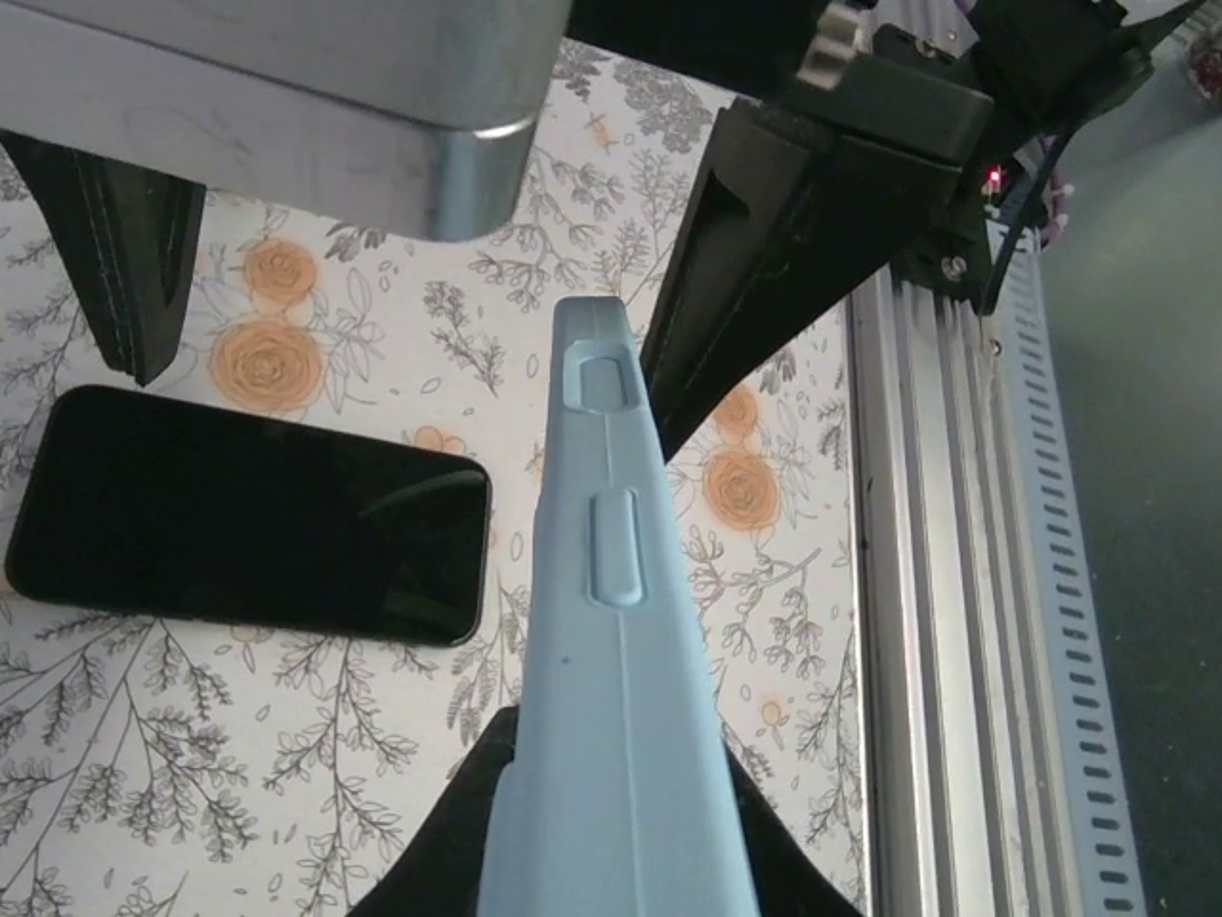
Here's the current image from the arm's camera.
Give the pixel coordinates of the table.
(58, 805)
Give a pixel on the phone, and its distance along the optical axis in inches.
(249, 516), 10.8 inches
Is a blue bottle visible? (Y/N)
N.
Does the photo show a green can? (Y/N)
N.
